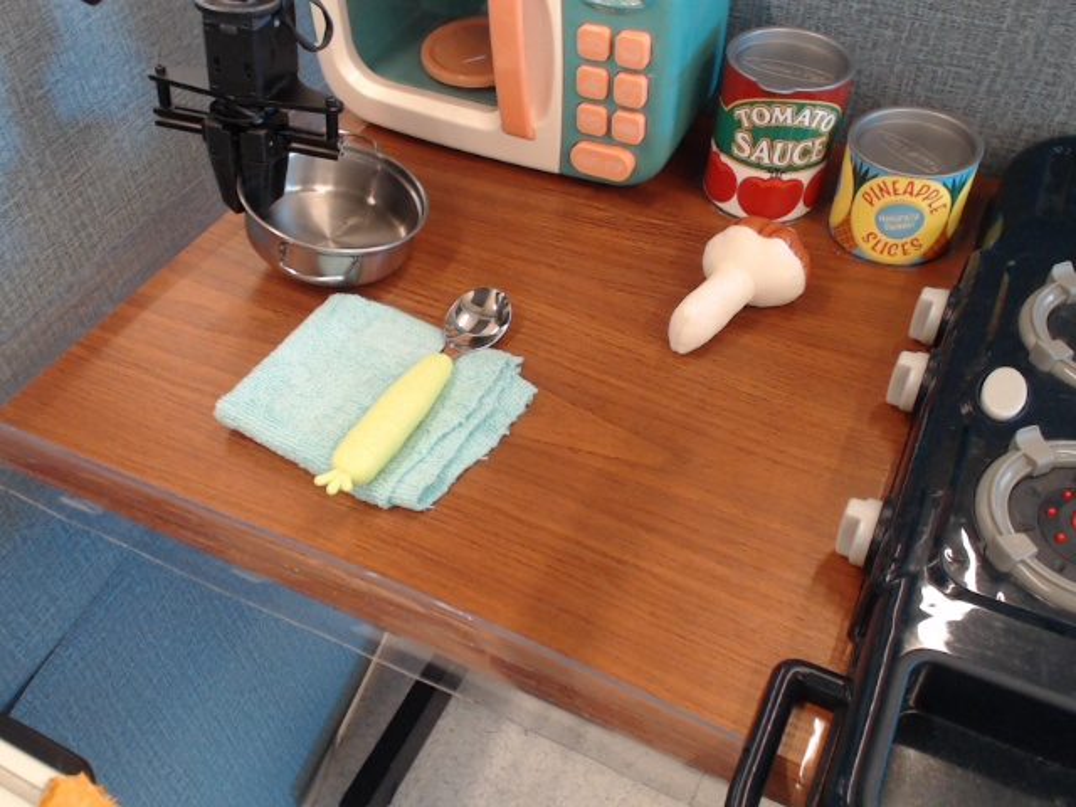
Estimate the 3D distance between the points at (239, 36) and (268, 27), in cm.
1.5
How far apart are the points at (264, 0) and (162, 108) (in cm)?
8.9
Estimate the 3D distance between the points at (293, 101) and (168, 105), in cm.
7.2
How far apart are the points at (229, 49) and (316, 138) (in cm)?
5.8
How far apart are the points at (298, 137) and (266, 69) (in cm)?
3.5
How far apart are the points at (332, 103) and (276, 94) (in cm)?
2.9
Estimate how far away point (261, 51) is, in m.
0.492
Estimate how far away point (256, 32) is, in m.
0.484
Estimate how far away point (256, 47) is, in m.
0.489
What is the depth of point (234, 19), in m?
0.474
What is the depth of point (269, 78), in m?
0.507
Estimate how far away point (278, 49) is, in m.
0.509
